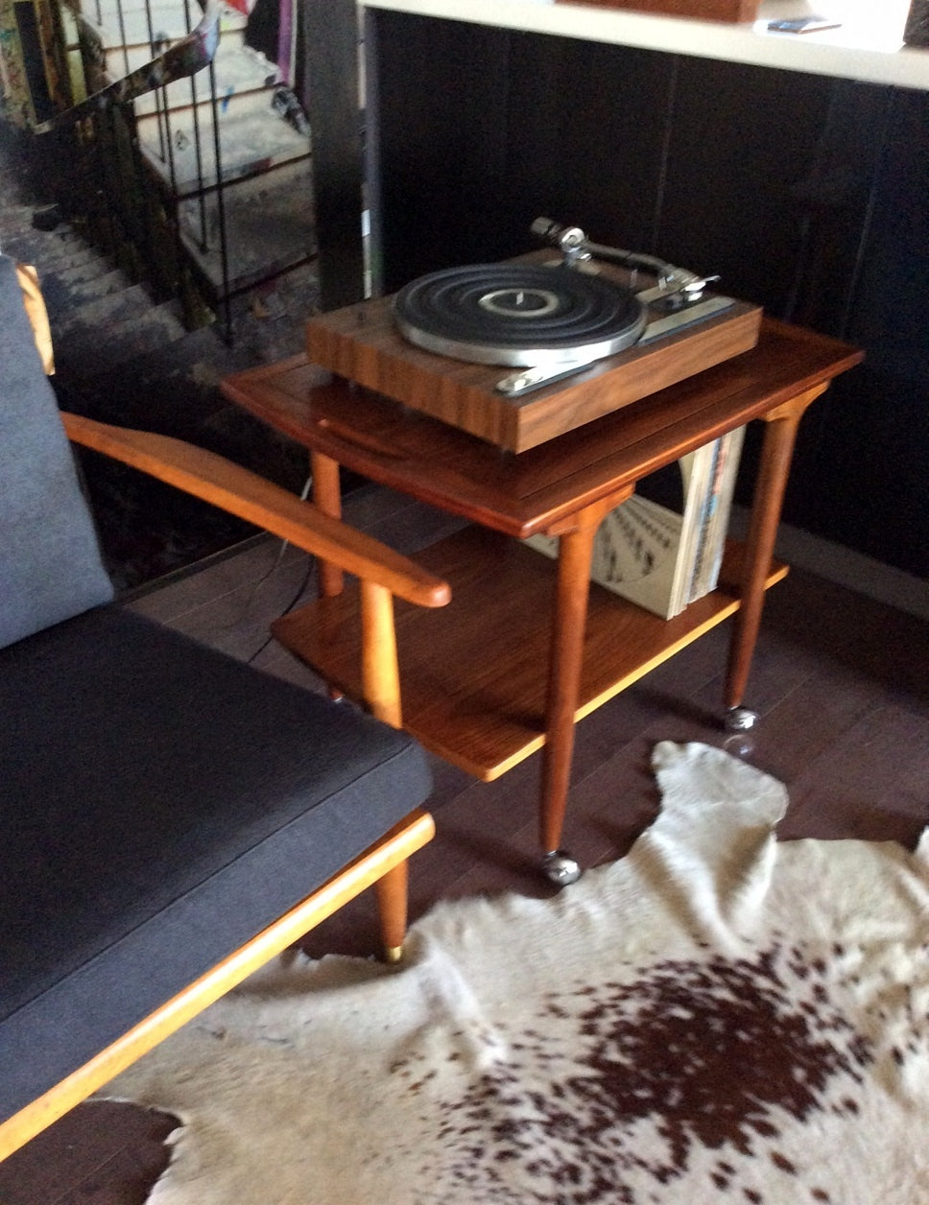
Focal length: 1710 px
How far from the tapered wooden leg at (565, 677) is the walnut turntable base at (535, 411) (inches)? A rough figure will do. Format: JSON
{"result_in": 13}
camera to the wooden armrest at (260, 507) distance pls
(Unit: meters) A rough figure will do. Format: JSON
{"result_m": 1.88}
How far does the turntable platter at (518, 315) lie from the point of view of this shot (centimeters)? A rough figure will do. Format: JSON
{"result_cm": 198}
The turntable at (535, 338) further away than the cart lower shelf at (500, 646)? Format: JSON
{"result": false}
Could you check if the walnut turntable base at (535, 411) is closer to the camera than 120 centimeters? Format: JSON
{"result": false}
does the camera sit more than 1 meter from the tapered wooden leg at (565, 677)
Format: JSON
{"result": true}
